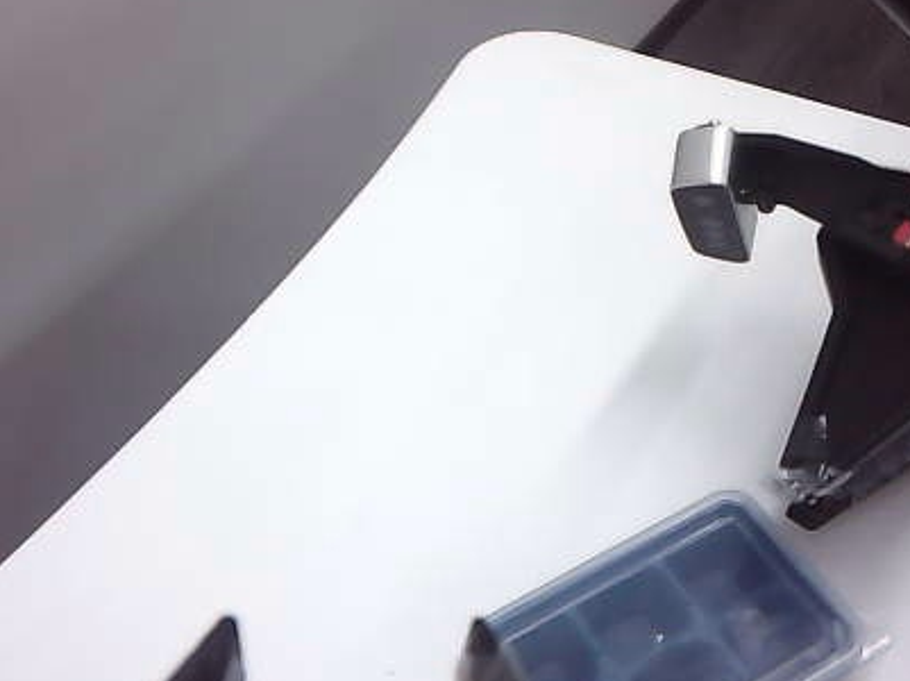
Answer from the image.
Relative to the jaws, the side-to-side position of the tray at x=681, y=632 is 3.3 inches right.
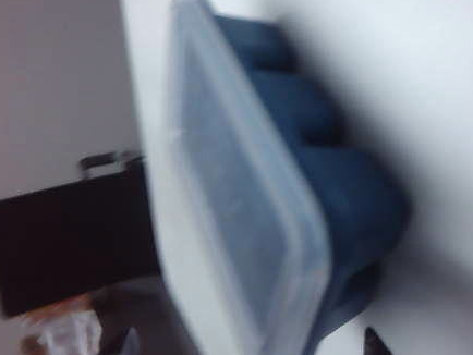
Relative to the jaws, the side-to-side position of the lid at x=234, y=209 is 0.4 inches left.
